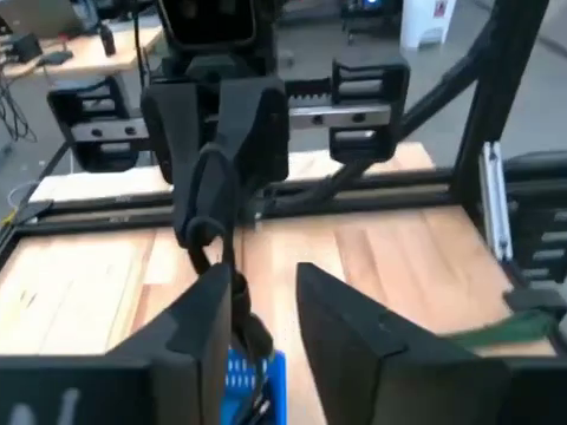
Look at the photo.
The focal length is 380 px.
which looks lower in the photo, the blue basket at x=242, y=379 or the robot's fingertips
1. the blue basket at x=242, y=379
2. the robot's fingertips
1
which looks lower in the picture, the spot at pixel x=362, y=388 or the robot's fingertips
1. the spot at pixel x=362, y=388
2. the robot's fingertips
1
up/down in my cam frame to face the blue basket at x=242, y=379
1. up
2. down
2
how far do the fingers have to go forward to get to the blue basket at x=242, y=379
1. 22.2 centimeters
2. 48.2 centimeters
1
